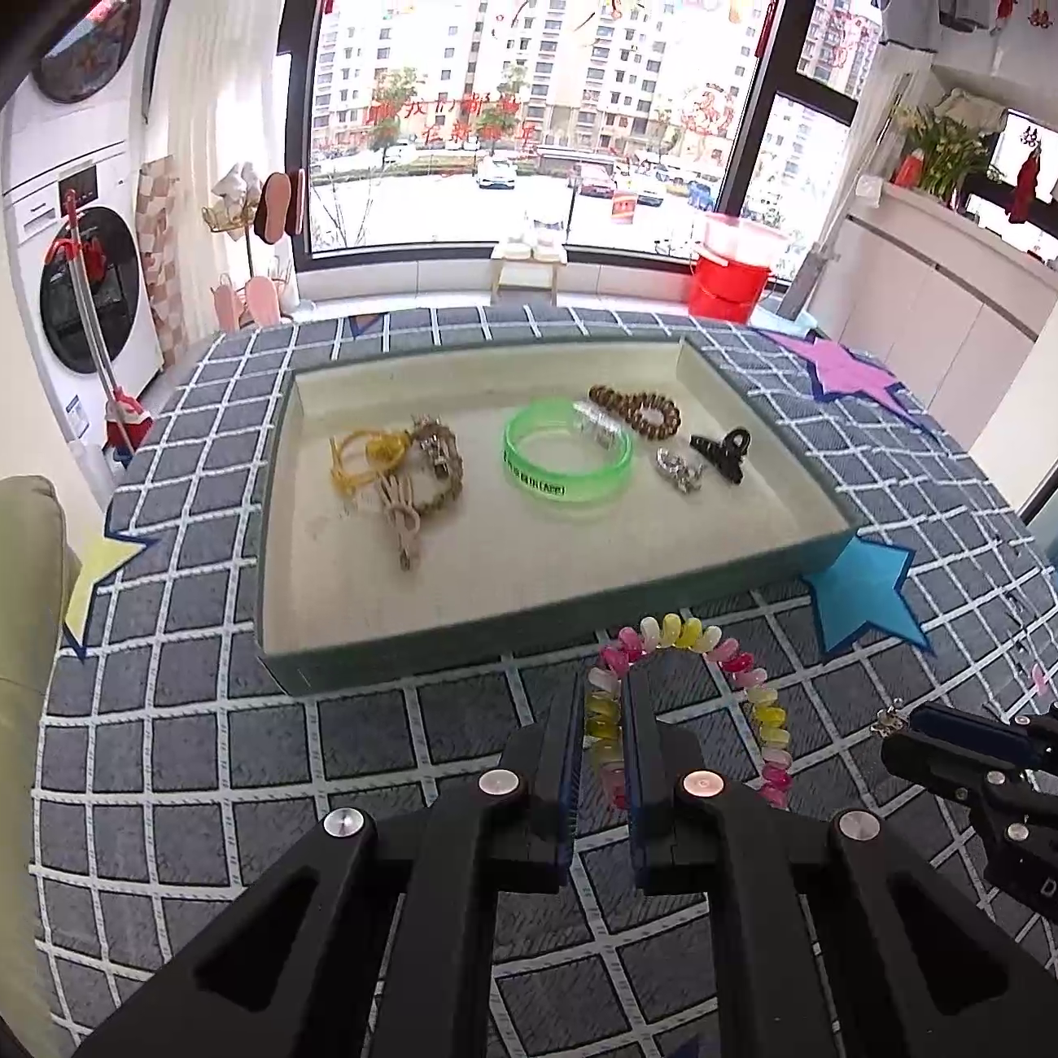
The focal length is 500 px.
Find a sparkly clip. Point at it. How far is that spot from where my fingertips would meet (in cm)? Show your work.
Where the fingertips would meet: at (602, 687), depth ~ 13.1 cm
Sparkly clip: at (727, 453), depth ~ 29.7 cm
Forward = object depth - fingertip depth = 29.7 - 13.1 = 16.6 cm
Right of the fingertips ~ 7.6 cm
Down from the fingertips ~ -9.8 cm
Total distance = sqrt(forward**2 + right**2 + down**2) = sqrt(16.6**2 + 7.6**2 + (-9.8)**2) = 20.7 cm
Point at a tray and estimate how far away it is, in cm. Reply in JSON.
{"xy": [514, 570], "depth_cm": 22.9}
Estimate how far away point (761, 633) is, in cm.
23.3
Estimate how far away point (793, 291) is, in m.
1.845
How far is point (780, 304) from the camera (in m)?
1.893
